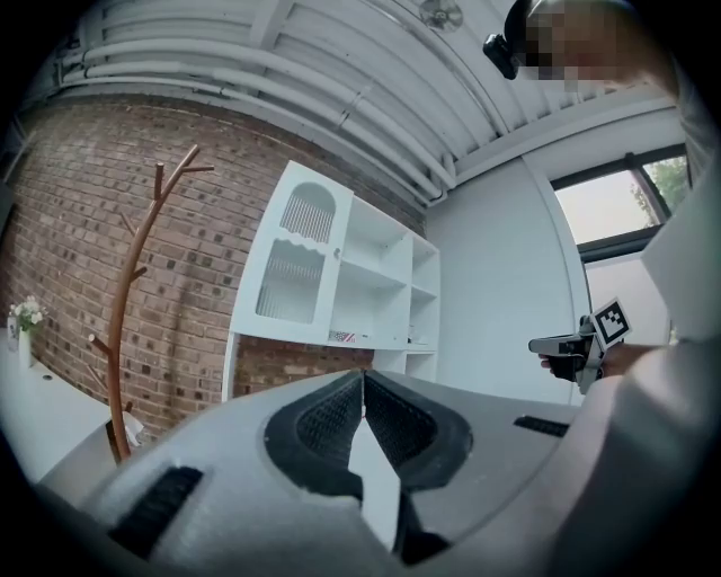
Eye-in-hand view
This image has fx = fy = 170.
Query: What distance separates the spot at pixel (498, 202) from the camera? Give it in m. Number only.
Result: 1.065
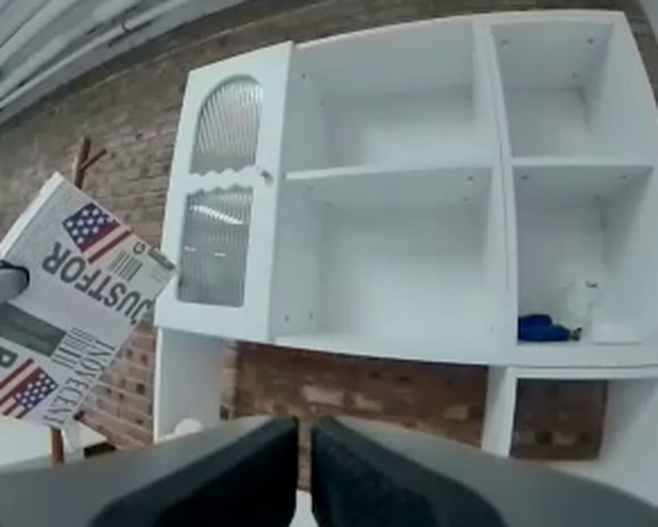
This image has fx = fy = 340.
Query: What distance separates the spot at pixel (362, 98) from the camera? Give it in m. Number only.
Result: 0.868
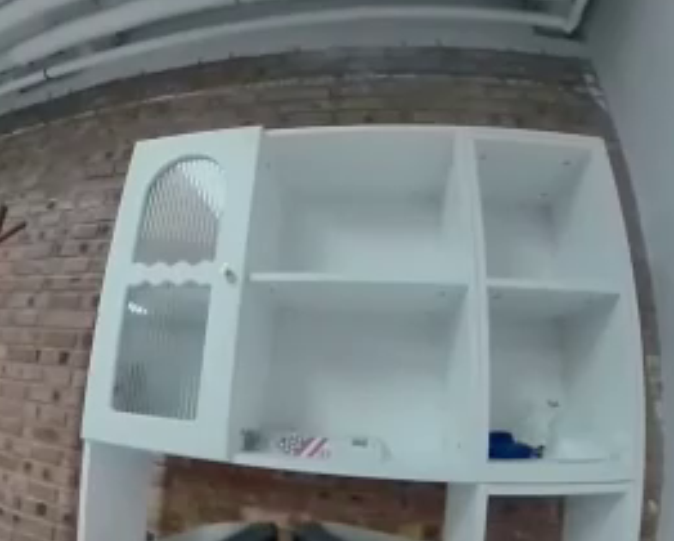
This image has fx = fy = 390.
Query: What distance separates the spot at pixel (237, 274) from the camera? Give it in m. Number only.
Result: 0.664
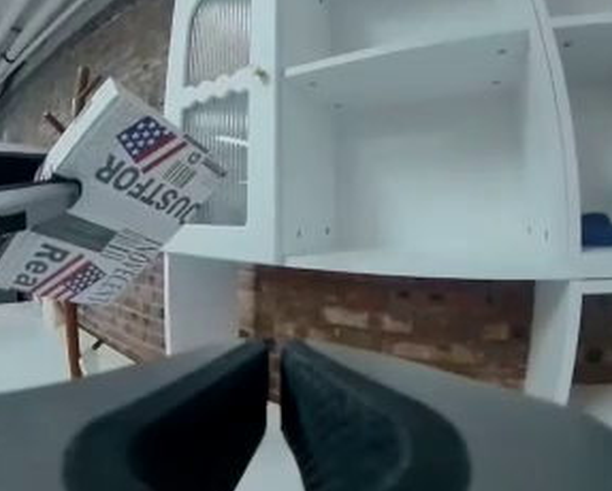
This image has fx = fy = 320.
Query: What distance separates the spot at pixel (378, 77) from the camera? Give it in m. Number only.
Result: 0.502
